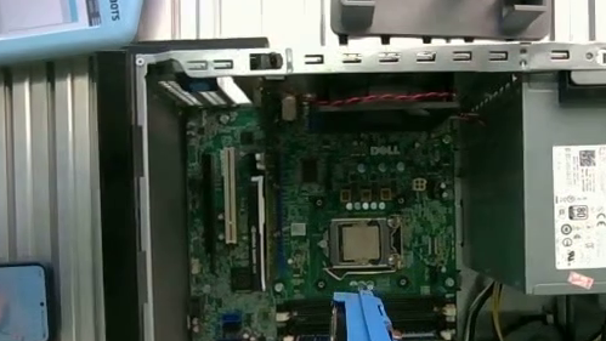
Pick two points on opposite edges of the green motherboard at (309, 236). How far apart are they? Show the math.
Physical span ≈ 24.2 cm
Edge pixels: (190, 239), (454, 234)
Span in pixels = √((454 - 190)² + (239 - 234)²) = 264 px
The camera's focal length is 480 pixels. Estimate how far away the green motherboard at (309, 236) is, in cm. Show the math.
Depth = focal length · physical span / span in pixels = 480 · 24.2 / 264 = 44.0 cm
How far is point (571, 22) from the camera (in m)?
0.46
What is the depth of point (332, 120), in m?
0.33
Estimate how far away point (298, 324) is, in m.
0.43
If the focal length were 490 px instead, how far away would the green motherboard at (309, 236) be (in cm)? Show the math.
Depth = focal length · physical span / span in pixels = 490 · 24.2 / 264 = 44.9 cm
